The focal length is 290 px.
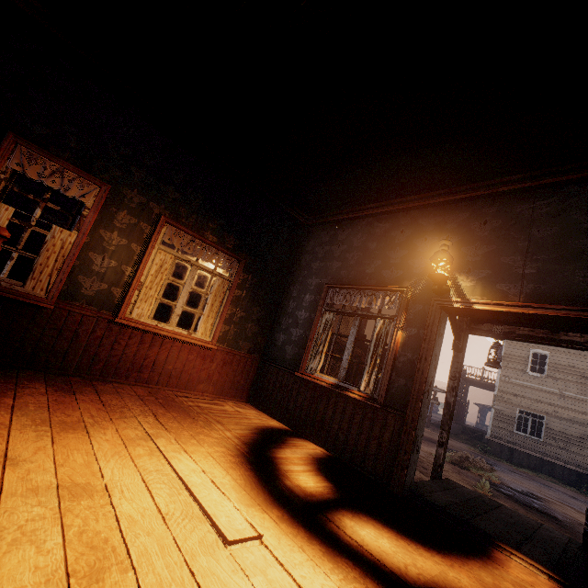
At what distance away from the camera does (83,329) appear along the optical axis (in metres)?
3.80

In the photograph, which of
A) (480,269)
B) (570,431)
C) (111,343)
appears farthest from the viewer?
(570,431)

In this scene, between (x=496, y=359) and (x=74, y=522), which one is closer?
(x=74, y=522)

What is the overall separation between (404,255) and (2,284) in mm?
5039

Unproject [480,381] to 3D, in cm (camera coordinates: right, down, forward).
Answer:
(1513, 713, 2391)

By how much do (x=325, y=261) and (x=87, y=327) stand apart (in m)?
3.84

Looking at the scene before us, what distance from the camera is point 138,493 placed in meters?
1.84

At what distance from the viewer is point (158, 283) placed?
14.4ft

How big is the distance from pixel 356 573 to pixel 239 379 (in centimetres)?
392

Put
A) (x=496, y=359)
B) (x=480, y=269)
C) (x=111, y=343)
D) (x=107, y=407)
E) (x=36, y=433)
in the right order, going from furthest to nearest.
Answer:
1. (x=496, y=359)
2. (x=111, y=343)
3. (x=480, y=269)
4. (x=107, y=407)
5. (x=36, y=433)

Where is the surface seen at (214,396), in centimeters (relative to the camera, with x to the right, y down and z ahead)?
(-138, 178, 510)

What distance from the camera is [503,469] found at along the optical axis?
14453mm

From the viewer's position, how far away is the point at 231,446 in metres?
3.10

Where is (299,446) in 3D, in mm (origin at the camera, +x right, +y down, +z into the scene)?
(76, 1934, 3740)

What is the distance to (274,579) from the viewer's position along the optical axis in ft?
4.93

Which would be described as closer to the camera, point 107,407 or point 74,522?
point 74,522

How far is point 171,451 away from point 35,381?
1.90 m

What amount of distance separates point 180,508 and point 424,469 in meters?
9.74

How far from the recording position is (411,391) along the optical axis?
3529mm

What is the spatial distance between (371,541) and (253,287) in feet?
13.6

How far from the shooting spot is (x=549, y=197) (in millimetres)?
3316

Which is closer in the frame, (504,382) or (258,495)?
(258,495)

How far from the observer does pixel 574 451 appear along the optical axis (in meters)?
17.0
